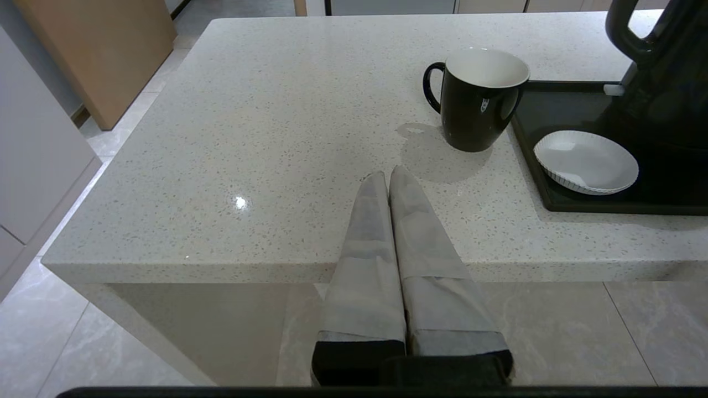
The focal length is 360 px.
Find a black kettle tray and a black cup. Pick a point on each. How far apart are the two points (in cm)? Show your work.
Black kettle tray: pixel (564, 105), depth: about 49.8 cm
Black cup: pixel (485, 76), depth: about 42.5 cm
Offset in the image plane: about 13.9 cm
Depth offset = 49.8 - 42.5 = 7.3 cm
Straight-line distance = sqrt(offset in the image plane^2 + depth offset^2) = sqrt(13.9^2 + 7.3^2) = 15.7 cm
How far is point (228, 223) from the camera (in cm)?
38.3
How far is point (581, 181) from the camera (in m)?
0.40
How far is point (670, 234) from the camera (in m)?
0.35
